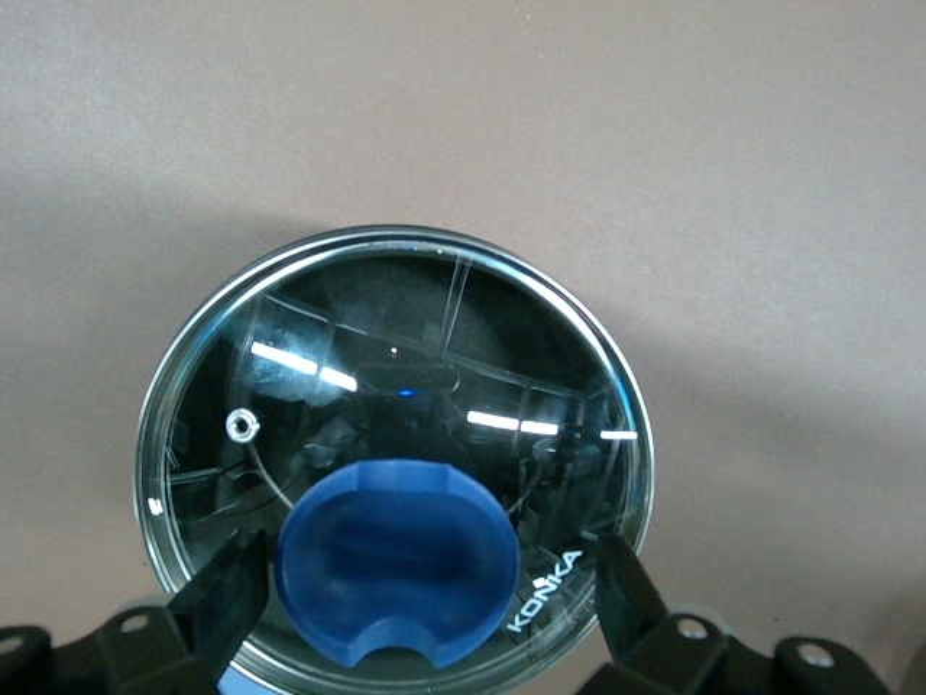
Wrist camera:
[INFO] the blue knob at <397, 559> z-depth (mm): 145
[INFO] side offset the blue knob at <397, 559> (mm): left: 8
